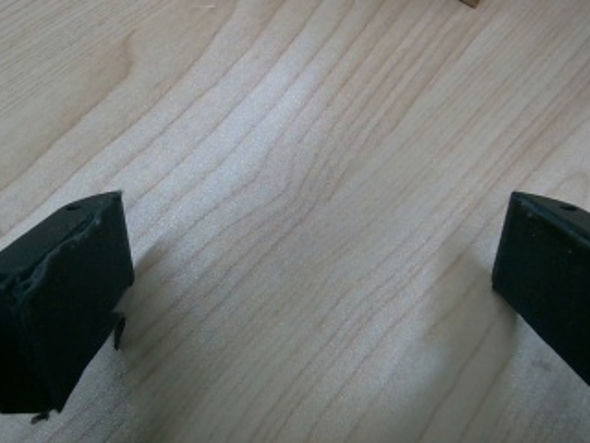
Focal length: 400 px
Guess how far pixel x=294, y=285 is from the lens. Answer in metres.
0.097
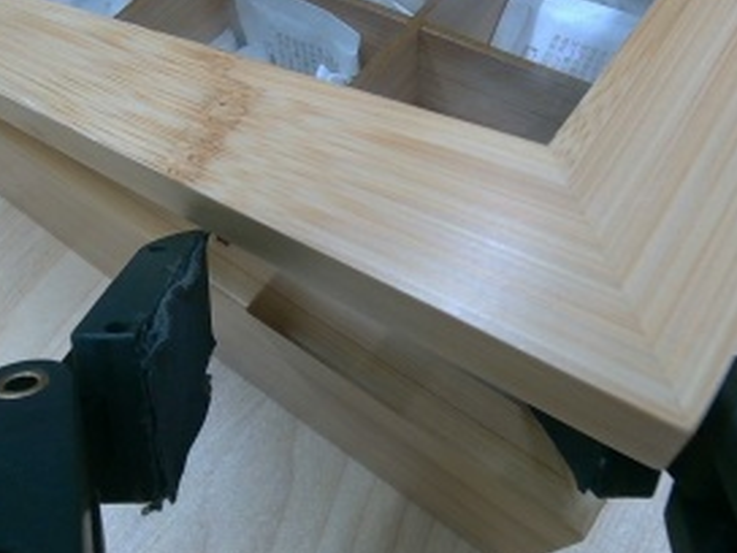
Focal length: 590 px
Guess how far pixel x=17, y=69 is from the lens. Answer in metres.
0.110
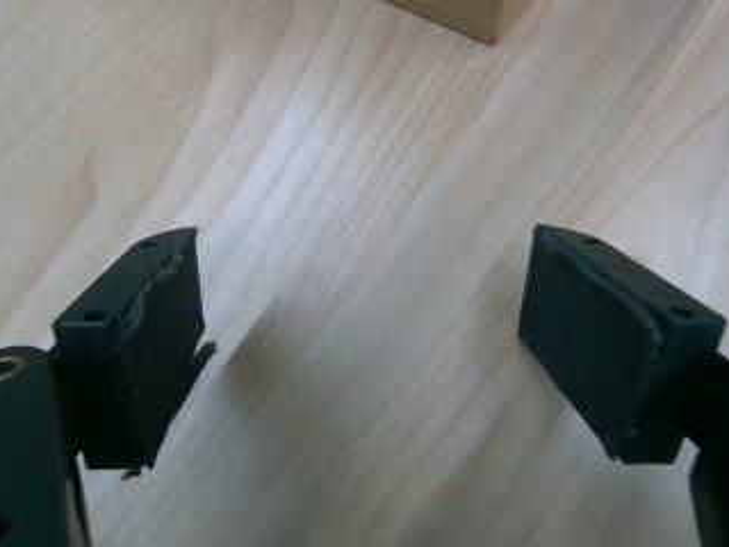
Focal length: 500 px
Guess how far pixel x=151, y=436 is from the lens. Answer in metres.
0.068
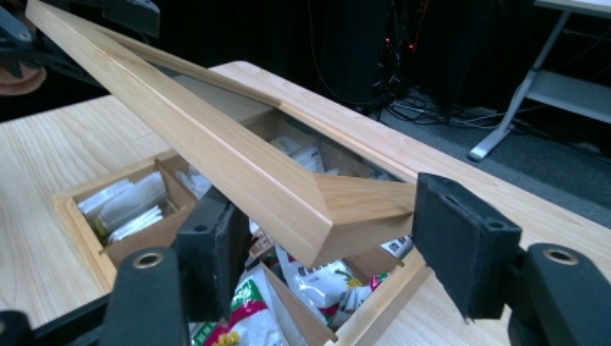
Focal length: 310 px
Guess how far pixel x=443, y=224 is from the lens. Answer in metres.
0.082
